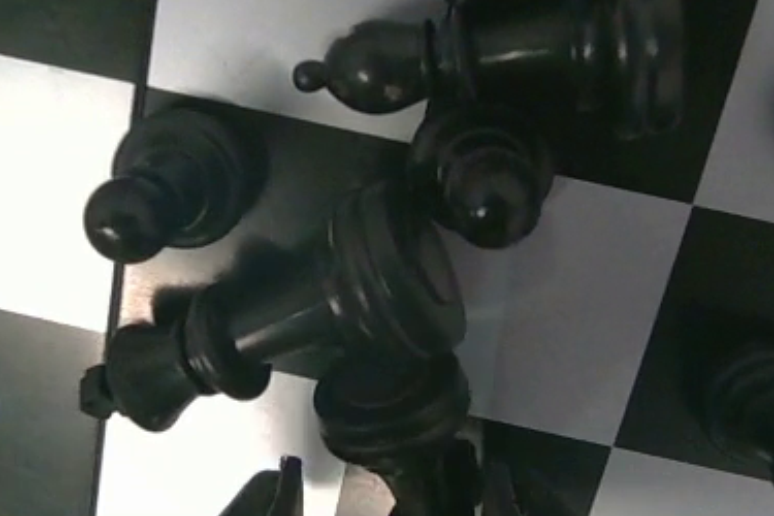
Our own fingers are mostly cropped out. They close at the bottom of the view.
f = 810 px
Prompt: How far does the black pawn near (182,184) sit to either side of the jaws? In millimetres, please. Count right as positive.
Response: -22

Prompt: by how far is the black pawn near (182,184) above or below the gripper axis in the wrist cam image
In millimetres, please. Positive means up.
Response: 40

